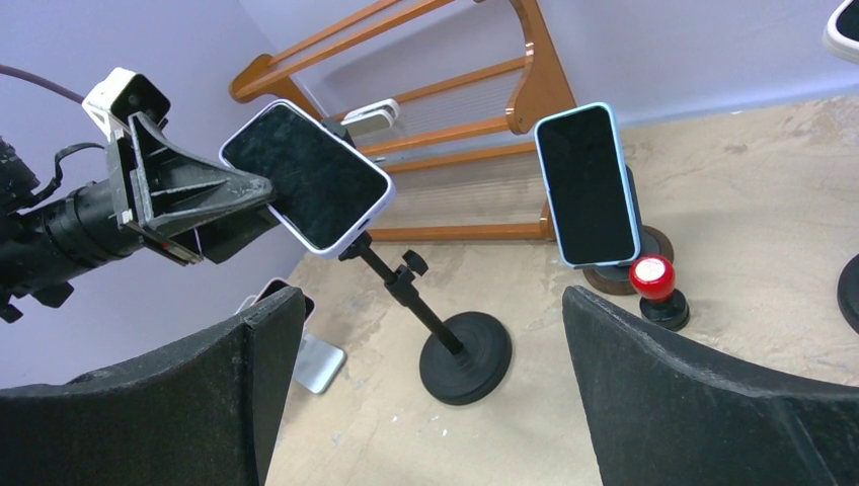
<question>In OpenGL-style texture coordinates with v = 0 at the bottom of the image, which has the smaller v, the phone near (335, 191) or the red knob?</question>
<answer>The red knob.</answer>
<question>To tow the red knob closer to the centre of the photo, which side of it should the rope be tied to, right or left?</question>
<answer>Left.</answer>
<question>Relative to the red knob, is the camera's pointing error a rightward one?</question>
<answer>No.</answer>
<question>If the picture loses rows of pixels from its top, does the red knob outlast the phone?</question>
<answer>Yes.</answer>
